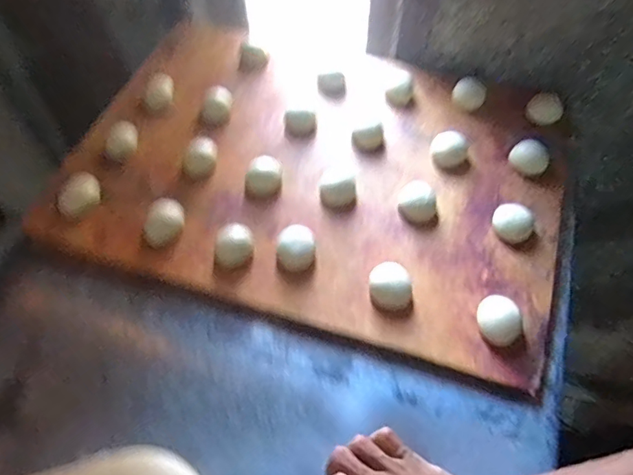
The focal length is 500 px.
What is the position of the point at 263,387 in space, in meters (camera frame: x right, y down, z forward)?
(-0.053, 0.150, 0.499)

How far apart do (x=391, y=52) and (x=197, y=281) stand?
0.456 m

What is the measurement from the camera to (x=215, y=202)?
0.608 m

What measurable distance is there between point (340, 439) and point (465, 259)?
9.35 inches

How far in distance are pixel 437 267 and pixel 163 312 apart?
306 millimetres

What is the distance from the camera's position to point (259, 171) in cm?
61.4

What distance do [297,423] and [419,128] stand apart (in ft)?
1.352

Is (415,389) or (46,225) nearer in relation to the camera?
(415,389)

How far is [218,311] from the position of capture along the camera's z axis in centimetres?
54.0

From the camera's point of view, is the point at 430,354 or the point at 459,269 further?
the point at 459,269

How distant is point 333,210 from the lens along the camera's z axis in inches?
23.53

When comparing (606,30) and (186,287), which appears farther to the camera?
(606,30)

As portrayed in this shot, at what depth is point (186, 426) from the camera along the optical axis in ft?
1.585

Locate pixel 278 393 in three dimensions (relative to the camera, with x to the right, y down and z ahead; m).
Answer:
(-0.038, 0.155, 0.496)

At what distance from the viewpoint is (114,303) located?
0.554m

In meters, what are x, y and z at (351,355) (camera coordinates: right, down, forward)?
(0.036, 0.122, 0.514)

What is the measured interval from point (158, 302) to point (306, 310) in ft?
0.539

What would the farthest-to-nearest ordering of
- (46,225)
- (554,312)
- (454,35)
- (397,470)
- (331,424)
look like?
(454,35), (46,225), (554,312), (331,424), (397,470)

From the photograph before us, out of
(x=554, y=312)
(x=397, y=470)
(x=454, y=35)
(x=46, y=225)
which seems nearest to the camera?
(x=397, y=470)

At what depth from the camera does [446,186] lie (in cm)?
62.3

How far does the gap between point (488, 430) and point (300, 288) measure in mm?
233

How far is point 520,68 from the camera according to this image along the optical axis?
0.710 meters

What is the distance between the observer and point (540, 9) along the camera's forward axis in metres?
0.657
